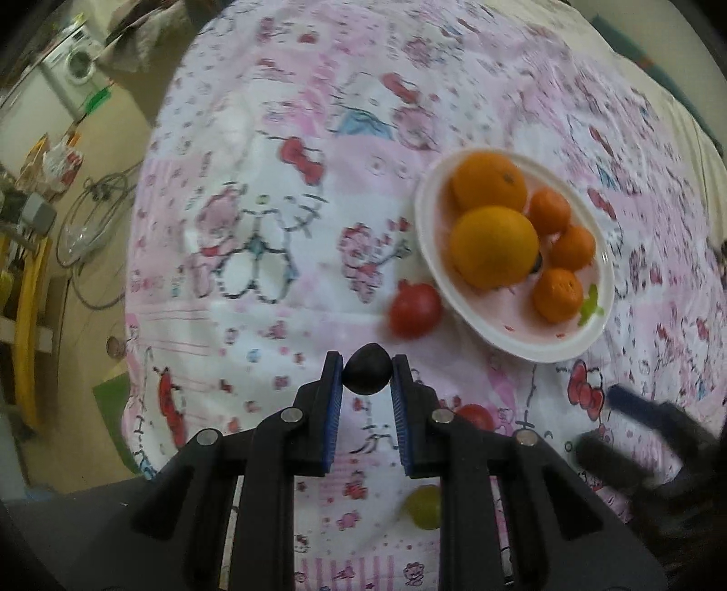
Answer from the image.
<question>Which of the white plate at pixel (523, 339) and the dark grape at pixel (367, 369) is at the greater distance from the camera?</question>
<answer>the white plate</answer>
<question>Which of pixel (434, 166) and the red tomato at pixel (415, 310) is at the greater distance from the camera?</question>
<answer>pixel (434, 166)</answer>
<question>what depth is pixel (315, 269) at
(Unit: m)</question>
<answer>roughly 0.179 metres</answer>
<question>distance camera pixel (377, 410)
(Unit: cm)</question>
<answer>roughly 16.3 centimetres</answer>
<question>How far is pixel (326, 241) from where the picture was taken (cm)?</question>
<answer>roughly 18.6 centimetres</answer>
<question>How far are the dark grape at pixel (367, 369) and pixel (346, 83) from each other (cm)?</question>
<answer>roughly 29.1 centimetres</answer>
